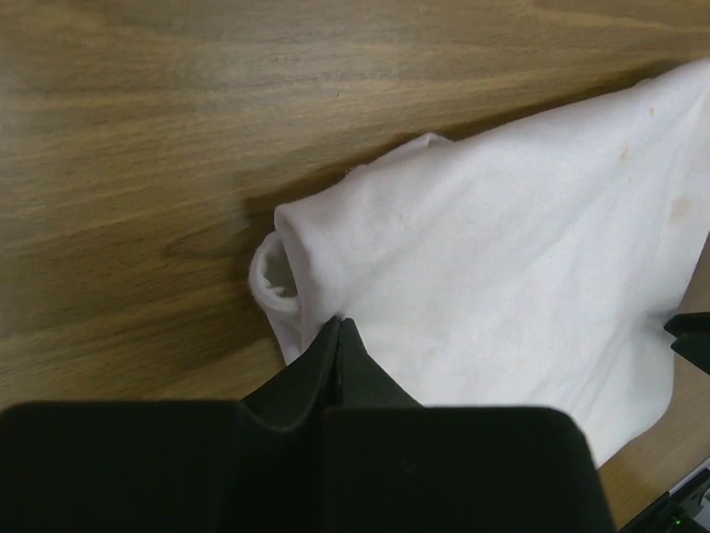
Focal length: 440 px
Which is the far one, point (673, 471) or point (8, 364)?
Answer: Point (673, 471).
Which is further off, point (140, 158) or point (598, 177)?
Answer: Point (598, 177).
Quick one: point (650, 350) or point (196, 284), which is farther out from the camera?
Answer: Point (650, 350).
